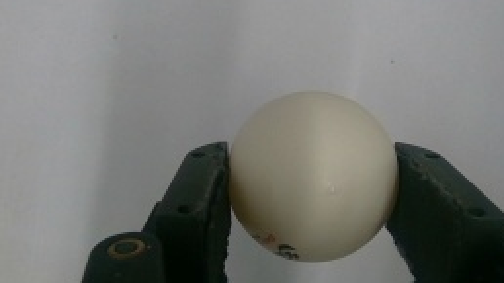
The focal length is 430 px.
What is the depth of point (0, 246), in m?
0.210
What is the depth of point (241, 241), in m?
0.192
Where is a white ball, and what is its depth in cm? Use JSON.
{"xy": [313, 176], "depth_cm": 7.6}
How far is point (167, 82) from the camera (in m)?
0.197
